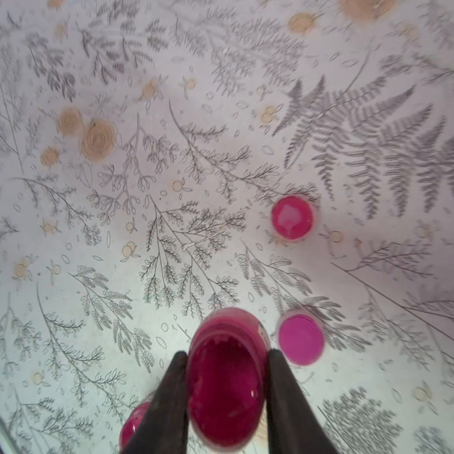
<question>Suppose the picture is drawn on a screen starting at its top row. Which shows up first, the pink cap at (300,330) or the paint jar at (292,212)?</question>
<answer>the paint jar</answer>
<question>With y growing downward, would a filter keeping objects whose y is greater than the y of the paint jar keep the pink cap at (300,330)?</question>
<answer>yes</answer>
